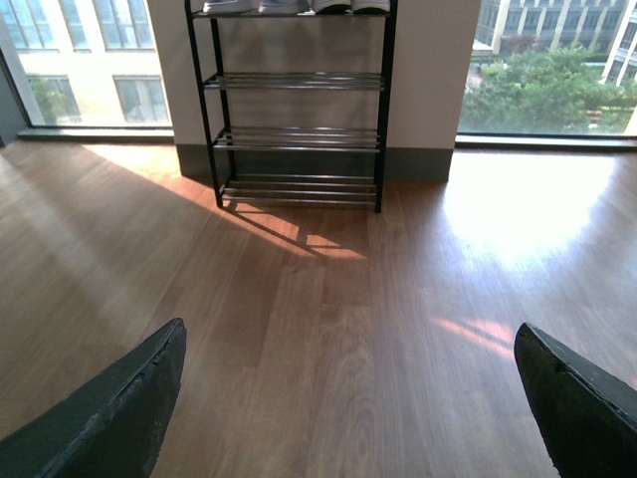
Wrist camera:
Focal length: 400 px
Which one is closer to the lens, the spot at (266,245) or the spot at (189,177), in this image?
the spot at (266,245)
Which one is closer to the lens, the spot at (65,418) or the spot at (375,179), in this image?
the spot at (65,418)
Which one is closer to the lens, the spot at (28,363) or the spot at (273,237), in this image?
the spot at (28,363)
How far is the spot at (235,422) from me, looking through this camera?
Somewhere near 62.2 cm.
